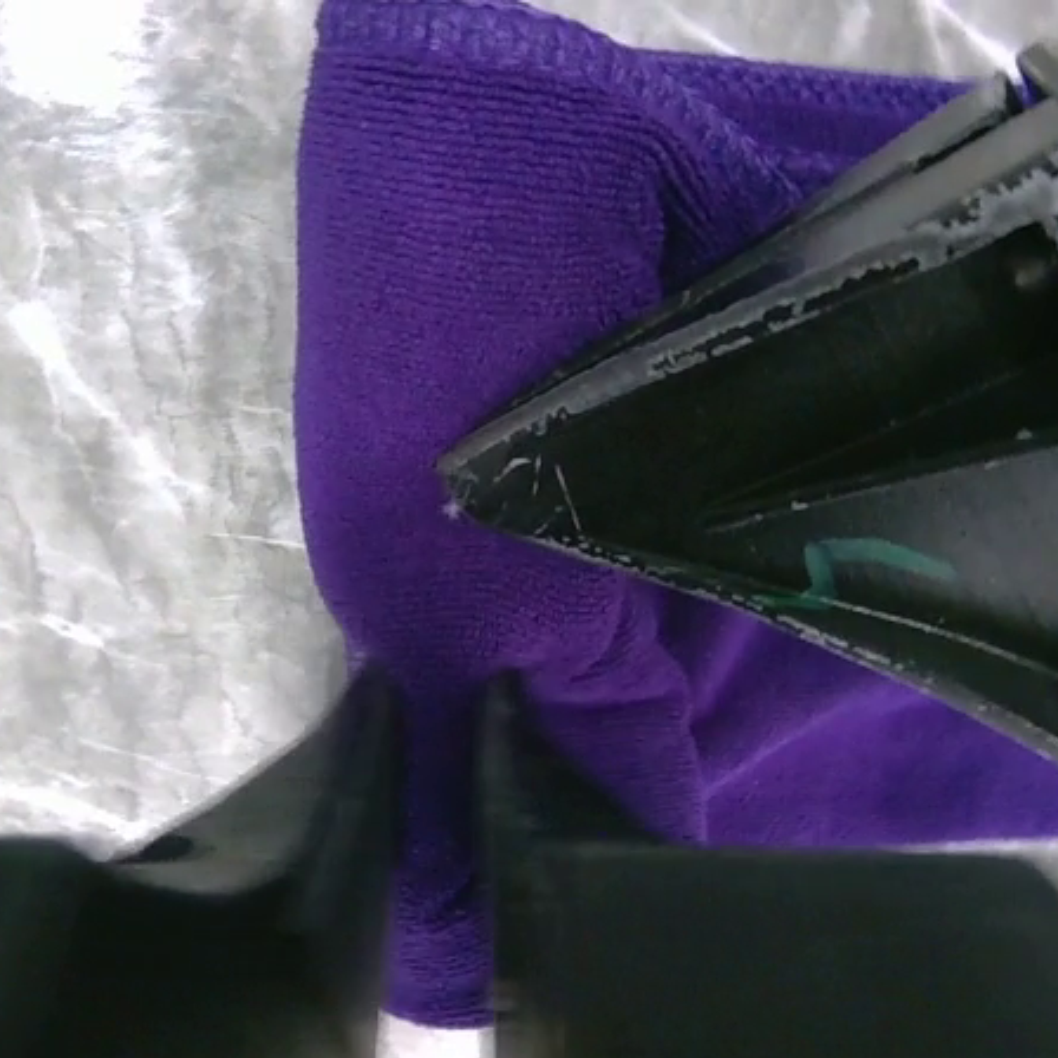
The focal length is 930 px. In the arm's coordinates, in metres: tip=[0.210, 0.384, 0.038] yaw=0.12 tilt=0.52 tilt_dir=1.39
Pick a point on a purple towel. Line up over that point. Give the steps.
Purple towel: at (516, 178)
Spot straight below the gripper: (423, 609)
Error right in the picture: about 0.009 m
Error up in the picture: about 0.074 m
Picture right, in the arm's axes = (cos(yaw), sin(yaw)) = (cos(0.12), sin(0.12)) = (0.993, 0.120)
Picture up, in the arm's axes = (-sin(yaw), cos(yaw)) = (-0.120, 0.993)
Move = error right * picture right + error up * picture up = 0.009 * (0.993, 0.120) + 0.074 * (-0.120, 0.993) = (0.000, 0.075) m
Target = tip + move = (0.210, 0.384) + (0.000, 0.075) = (0.210, 0.459) m
Length of the move = sqrt(0.000^2 + 0.075^2) = 0.075 m
Already lined up (within 0.02 m)? 0.075 >= 0.02, so no
